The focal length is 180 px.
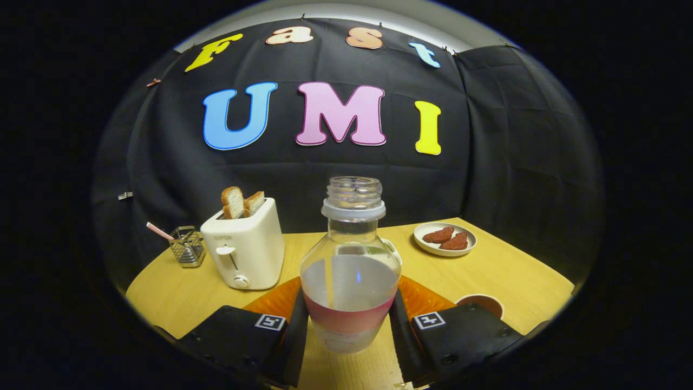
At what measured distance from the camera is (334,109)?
56.9 cm

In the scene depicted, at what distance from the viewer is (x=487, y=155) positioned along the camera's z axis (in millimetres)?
770

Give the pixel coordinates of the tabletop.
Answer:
[514, 271]

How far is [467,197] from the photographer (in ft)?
3.06

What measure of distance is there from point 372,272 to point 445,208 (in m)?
0.93

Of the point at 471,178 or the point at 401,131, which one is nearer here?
the point at 401,131

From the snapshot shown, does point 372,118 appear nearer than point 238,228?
No

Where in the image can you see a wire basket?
(187, 248)

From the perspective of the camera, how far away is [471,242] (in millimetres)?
431

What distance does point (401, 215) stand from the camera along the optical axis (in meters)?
0.77

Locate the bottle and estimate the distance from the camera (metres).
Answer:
(350,271), 0.088 metres

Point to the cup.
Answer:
[482,303]

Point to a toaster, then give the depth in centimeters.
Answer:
(246, 246), 23.8 centimeters

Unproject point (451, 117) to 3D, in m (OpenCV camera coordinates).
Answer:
(0.555, -0.537, 0.755)

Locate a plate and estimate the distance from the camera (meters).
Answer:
[445,239], 0.471 meters

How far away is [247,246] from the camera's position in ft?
0.79

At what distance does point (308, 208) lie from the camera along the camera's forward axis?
629 mm

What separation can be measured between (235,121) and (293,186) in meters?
0.36

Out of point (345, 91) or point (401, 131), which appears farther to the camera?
point (401, 131)

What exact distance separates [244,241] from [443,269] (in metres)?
0.41

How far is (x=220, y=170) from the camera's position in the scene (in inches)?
19.22

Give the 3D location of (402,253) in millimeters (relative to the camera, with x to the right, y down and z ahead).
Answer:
(136, 155, 438)

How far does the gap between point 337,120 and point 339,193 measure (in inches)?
23.50
